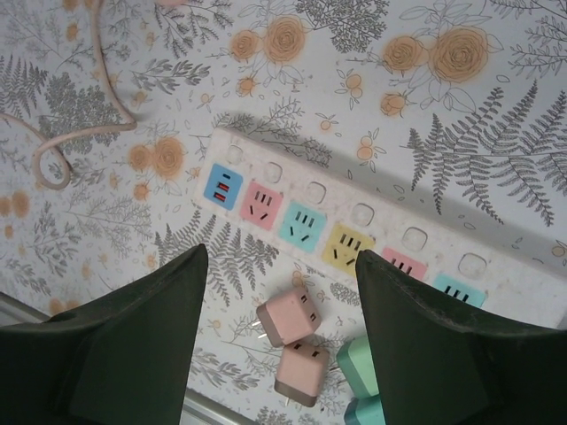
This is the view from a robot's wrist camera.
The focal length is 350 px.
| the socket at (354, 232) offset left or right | right by 6 centimetres |
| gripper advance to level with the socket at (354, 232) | 8 centimetres |
